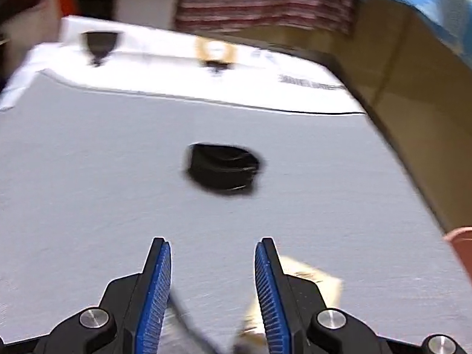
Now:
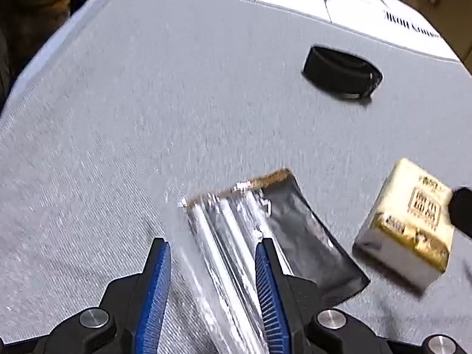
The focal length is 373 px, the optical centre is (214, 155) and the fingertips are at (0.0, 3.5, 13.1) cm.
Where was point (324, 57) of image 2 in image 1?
[203, 156]
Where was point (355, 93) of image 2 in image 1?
[238, 186]
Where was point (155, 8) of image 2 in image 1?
[43, 125]
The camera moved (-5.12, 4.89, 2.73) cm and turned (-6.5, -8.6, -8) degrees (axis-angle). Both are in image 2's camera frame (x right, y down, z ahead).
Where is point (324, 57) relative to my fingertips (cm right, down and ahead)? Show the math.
Same point in image 1: (203, 156)
Lens distortion: too large to triangulate
Estimated depth: about 29.7 cm
Right of the camera: about 9.3 cm
Down from the camera: about -8.3 cm
From the fingertips = (right, down, depth) - fingertips = (9.3, -8.3, 29.7) - (0.0, 3.5, 13.1) = (9.3, -11.8, 16.6) cm
Between the fingers? no
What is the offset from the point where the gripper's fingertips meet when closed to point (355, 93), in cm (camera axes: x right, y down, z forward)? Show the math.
Same point in image 1: (238, 186)
Lens distortion: too large to triangulate
Estimated depth: about 30.0 cm
Right of the camera: about 12.0 cm
Down from the camera: about -5.3 cm
From the fingertips = (right, down, depth) - fingertips = (12.0, -5.3, 30.0) - (0.0, 3.5, 13.1) = (12.0, -8.8, 16.9) cm
Between the fingers? no
